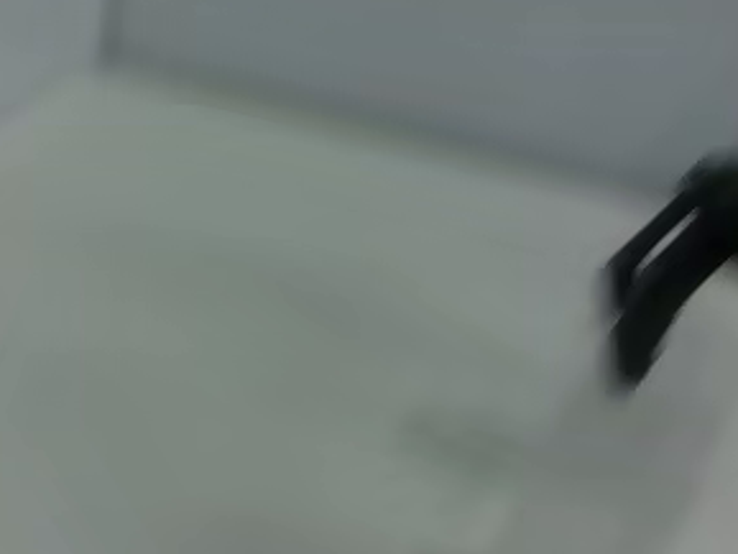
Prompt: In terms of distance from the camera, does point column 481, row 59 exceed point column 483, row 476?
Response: yep

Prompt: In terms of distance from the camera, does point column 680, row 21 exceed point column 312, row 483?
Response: yep

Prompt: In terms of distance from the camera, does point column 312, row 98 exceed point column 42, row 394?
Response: yep

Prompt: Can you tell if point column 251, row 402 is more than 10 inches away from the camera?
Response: yep

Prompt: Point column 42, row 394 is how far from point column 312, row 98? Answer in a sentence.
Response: The distance is about 16.7 inches.

